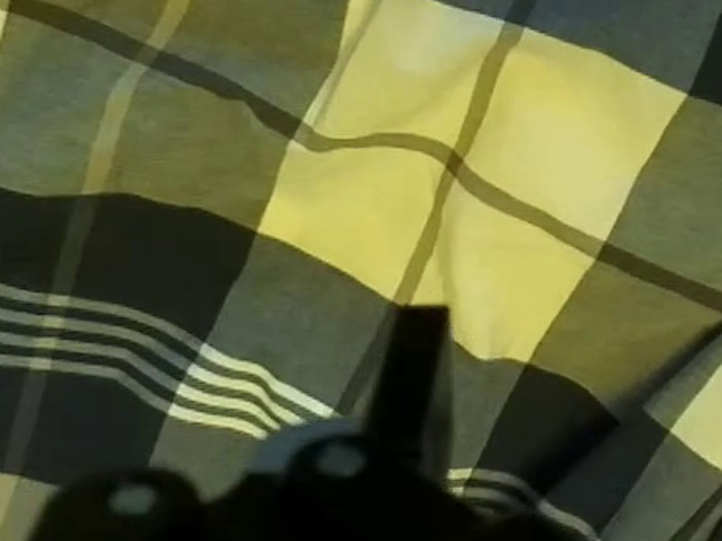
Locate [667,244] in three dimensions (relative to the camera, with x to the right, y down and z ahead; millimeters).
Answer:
(135, -11, 495)

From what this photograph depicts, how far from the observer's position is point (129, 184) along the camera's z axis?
55.2 cm

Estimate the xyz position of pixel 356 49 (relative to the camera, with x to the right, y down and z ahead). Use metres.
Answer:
(-0.001, -0.092, 0.481)

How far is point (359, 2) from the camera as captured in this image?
481mm

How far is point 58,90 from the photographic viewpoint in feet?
1.763

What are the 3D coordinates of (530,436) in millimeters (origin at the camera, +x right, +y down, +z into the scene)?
(83, 81, 560)

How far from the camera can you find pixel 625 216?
0.494 meters

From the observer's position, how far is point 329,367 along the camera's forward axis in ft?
1.850

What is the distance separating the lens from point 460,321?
1.739 feet

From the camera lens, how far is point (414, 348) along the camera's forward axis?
144 millimetres

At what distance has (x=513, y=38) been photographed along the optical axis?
1.547 ft

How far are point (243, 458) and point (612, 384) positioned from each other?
183mm

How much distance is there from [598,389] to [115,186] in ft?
0.795

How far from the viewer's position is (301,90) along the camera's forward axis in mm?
505

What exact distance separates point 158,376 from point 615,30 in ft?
0.908

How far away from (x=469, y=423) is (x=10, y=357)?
8.74 inches

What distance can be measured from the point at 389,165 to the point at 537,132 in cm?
7.4

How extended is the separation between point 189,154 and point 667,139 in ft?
0.704
